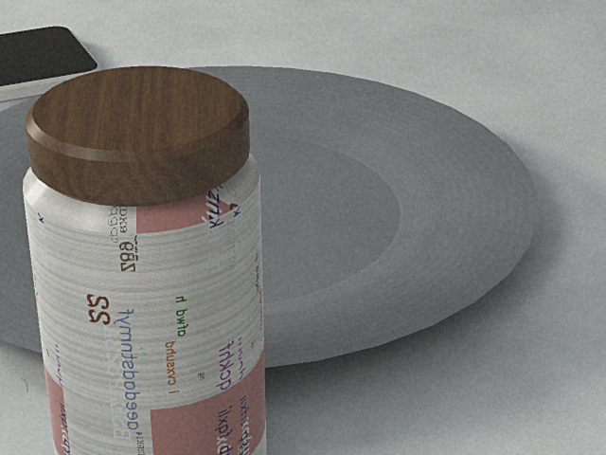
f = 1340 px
Looking at the spot at (180,16) and the jar at (148,263), what sits nearer the lens is the jar at (148,263).
In camera coordinates, the spot at (422,162) has a depth of 55.6 cm.
As far as I can tell, the spot at (209,206) is 32.9 cm from the camera.
